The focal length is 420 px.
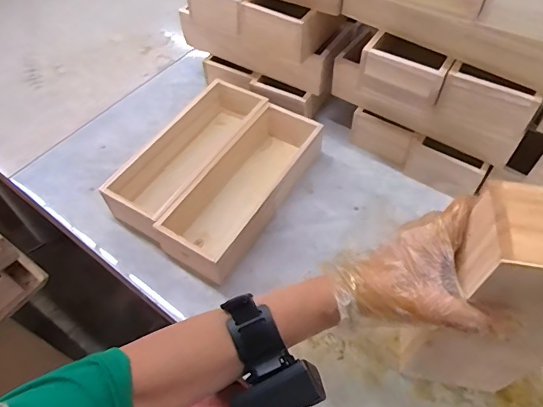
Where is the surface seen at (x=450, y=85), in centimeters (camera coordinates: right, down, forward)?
(21.0, -13.8, 49.6)

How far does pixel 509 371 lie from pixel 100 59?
2.759 ft

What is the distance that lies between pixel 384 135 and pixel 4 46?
768mm

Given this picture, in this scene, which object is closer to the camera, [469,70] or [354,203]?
[469,70]

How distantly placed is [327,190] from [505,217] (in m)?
0.371

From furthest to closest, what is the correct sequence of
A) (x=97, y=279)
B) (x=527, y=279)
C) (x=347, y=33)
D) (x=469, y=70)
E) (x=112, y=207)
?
(x=97, y=279)
(x=347, y=33)
(x=112, y=207)
(x=469, y=70)
(x=527, y=279)

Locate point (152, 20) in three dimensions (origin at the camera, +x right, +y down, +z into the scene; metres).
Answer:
(-0.267, -0.410, 0.953)

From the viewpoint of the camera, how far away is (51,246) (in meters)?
1.429

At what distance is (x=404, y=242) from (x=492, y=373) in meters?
0.188

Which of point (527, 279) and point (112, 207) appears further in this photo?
point (112, 207)

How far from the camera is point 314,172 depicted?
0.645 metres

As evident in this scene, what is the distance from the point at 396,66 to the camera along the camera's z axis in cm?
51.2

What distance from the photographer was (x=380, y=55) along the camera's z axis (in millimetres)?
513

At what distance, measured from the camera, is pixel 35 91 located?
2.601 feet

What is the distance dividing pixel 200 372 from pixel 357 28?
551mm

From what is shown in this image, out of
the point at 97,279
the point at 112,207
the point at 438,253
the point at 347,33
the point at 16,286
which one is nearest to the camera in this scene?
the point at 438,253

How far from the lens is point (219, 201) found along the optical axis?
627mm

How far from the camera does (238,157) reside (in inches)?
25.06

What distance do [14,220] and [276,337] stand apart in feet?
4.443

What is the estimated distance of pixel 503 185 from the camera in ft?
0.937

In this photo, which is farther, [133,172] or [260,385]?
[133,172]

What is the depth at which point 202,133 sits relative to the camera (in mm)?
707

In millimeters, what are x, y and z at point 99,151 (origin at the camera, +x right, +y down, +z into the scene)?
(-279, -85, 688)
